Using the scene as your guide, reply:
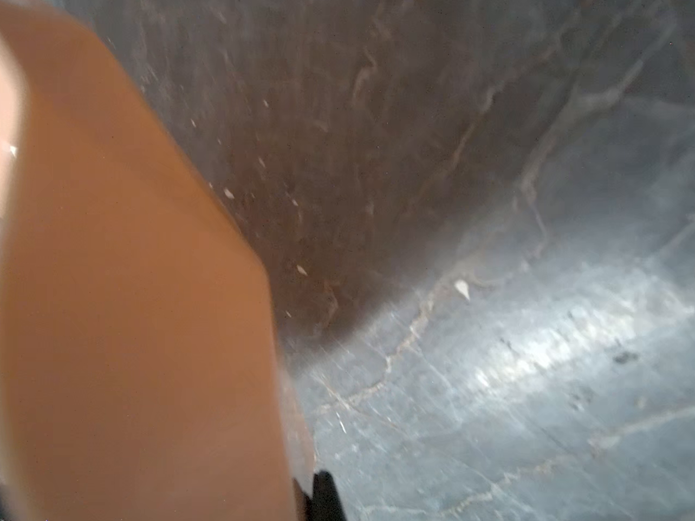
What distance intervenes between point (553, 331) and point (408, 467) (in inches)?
4.45

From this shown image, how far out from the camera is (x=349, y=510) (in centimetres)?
25.1

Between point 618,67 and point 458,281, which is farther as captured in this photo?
point 458,281

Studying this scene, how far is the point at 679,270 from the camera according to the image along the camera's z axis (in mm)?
106

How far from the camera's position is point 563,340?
0.422ft

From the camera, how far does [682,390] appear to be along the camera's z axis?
0.12 metres

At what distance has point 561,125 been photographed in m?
0.11

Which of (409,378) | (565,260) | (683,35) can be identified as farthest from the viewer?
(409,378)

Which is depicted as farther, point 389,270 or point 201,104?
point 201,104

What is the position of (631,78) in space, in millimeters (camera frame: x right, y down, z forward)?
(67, -40, 98)

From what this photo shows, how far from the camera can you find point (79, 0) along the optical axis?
0.20m

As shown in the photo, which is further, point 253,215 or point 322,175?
point 253,215

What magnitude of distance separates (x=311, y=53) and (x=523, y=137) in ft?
0.26

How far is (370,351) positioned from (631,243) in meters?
0.11

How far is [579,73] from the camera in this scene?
0.10 m

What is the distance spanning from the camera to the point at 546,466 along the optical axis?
15.0cm

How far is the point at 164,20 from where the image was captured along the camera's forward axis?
0.17m

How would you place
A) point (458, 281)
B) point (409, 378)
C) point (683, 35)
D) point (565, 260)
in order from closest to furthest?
point (683, 35), point (565, 260), point (458, 281), point (409, 378)

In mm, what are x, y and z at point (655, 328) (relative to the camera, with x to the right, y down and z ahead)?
(87, 19, 114)

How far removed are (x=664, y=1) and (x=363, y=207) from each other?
0.09 metres

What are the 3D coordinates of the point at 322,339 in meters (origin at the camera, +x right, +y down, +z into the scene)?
(-0.015, 0.041, 0.196)

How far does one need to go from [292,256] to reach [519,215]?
0.343ft

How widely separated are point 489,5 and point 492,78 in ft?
0.06
